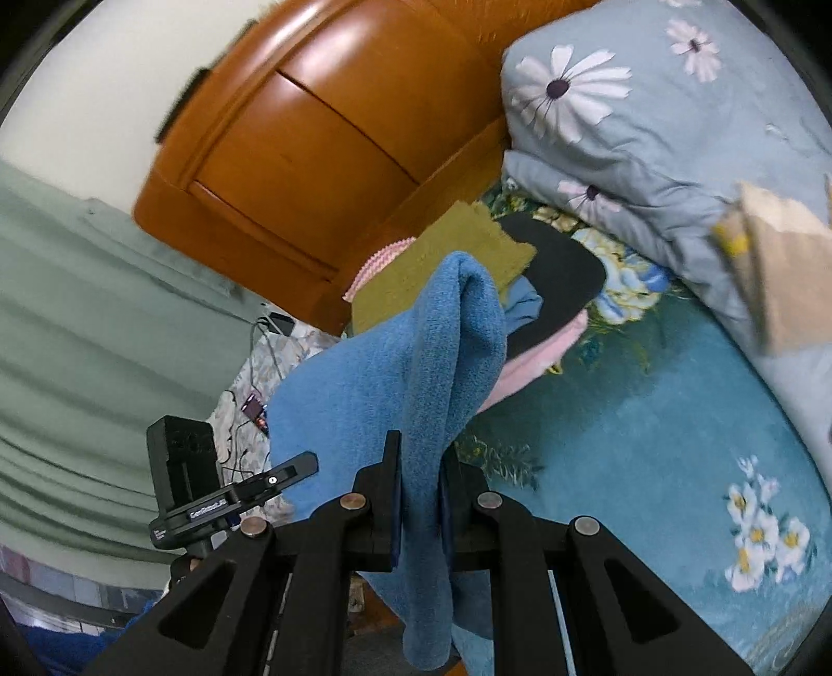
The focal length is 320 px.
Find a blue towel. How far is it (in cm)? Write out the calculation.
Location: (524, 303)
Opposite edges: (508, 288), (528, 323)
Size in the image = √((528 - 508)² + (323 - 288)²) = 40 px
True size ≈ 5.4 cm
Distance from the camera = focal length · true size / size in the image = 320 · 5.4 / 40 = 43.2 cm
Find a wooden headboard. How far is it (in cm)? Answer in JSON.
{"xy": [345, 120], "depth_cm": 46.7}
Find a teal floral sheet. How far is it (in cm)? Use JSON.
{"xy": [654, 430], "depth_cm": 34.0}
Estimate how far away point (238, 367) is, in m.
0.938
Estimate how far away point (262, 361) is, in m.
0.882
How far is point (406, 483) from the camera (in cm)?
9.3
